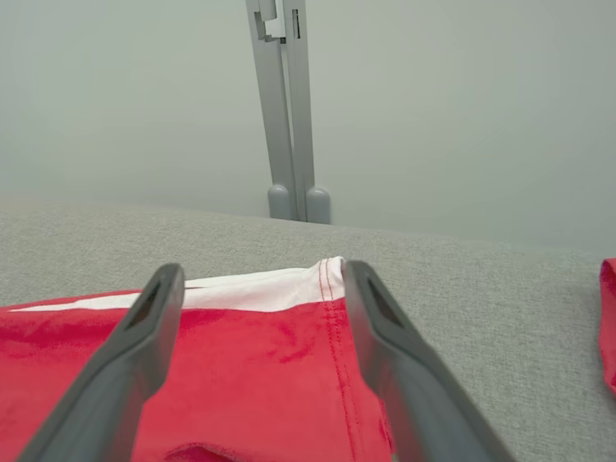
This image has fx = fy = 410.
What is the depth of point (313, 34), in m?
0.536
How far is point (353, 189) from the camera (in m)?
0.654
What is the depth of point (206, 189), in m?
0.783
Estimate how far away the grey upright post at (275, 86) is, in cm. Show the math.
Actual size ≈ 8.0 cm
Endpoints: (257, 89), (309, 83)
Apparent size = √((309 − 257)² + (89 − 83)²) = 52 px
Distance = focal length × actual size ÷ apparent size = 410 × 8.0 ÷ 52 = 63.1 cm
